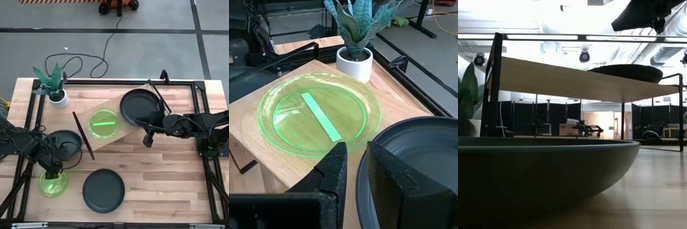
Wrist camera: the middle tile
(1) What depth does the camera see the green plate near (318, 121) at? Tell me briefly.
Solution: Roughly 0.264 meters from the viewpoint.
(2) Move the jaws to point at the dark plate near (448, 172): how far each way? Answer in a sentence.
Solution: Translate 0.098 meters to the right and 0.067 meters down.
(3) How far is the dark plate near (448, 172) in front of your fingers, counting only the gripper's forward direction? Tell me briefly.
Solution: Roughly 0.073 meters ahead of the tips.
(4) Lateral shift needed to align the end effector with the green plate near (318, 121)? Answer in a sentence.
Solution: I'd say 0.036 meters to the left.
